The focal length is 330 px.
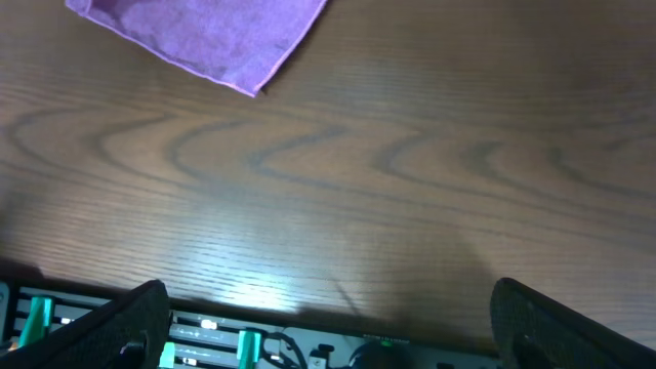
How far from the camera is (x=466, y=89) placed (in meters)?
0.344

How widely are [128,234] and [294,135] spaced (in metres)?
0.218

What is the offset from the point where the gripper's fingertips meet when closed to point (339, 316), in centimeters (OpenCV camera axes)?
(1.5, 10.3, 24.8)

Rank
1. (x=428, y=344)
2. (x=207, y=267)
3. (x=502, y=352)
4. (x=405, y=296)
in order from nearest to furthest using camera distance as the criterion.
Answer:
(x=502, y=352) → (x=428, y=344) → (x=405, y=296) → (x=207, y=267)

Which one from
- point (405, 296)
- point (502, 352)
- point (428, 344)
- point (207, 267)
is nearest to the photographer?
point (502, 352)

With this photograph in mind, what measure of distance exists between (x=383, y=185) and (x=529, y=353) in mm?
269

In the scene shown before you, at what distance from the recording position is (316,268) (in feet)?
1.145

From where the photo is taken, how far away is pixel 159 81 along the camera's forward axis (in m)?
0.380

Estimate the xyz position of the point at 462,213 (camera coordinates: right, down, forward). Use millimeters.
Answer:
(140, 31, 337)

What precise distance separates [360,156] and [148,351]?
28.8 cm

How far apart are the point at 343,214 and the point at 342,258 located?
4.6 cm

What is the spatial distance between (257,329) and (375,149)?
0.219 metres

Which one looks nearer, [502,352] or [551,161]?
[502,352]

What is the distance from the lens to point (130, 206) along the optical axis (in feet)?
1.228

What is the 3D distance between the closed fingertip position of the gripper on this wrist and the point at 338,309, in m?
0.267

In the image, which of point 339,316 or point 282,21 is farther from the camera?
point 282,21

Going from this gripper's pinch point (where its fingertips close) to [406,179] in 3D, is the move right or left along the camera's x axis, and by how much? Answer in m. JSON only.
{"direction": "right", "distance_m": 0.084}

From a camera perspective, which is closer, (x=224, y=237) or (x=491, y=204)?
(x=491, y=204)

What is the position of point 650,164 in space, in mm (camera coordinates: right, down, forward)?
(318, -18, 322)

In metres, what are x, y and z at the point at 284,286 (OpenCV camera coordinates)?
(-0.043, 0.109, 0.351)

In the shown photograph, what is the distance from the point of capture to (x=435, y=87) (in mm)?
348

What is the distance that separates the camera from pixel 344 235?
348mm

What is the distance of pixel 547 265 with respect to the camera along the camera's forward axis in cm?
32.6

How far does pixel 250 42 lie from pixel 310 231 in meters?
0.218

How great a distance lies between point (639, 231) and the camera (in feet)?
1.047

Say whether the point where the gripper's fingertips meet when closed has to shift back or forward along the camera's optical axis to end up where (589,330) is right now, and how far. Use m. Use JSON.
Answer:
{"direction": "back", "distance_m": 0.031}

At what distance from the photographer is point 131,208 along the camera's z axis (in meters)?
0.374
